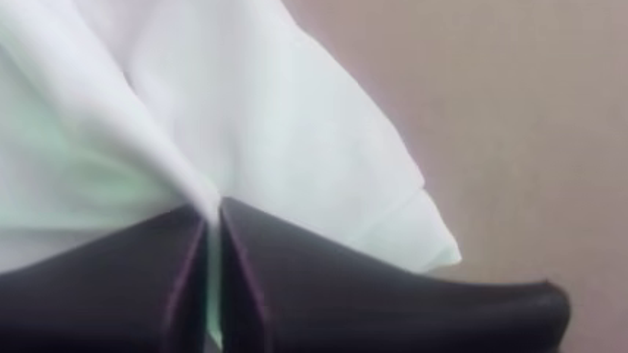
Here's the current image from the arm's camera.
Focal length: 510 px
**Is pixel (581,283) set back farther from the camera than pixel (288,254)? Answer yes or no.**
yes

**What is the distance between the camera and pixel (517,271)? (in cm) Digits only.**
17.3

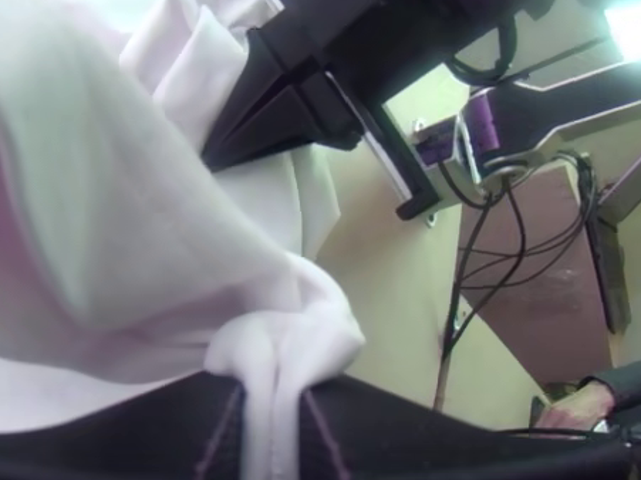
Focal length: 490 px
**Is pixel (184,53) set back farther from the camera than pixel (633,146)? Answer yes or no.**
no

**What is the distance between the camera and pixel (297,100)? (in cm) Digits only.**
21.7

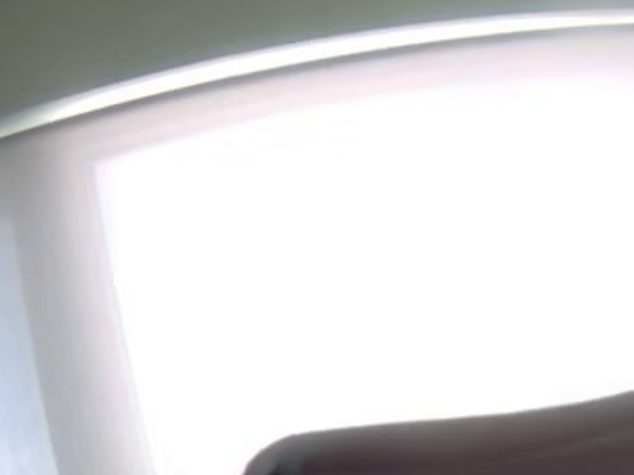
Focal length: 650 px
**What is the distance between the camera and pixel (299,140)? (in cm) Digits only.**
103.3

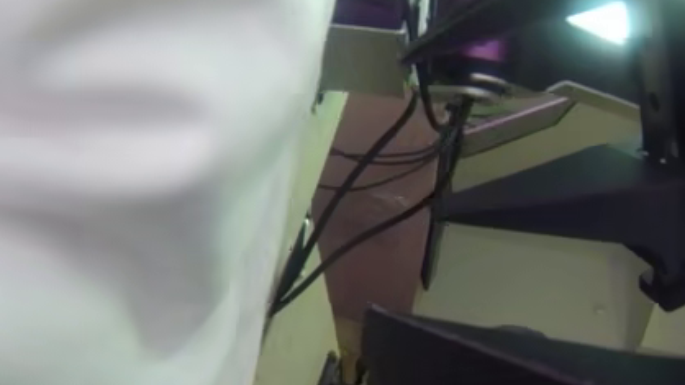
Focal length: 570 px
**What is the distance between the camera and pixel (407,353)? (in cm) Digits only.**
9.6

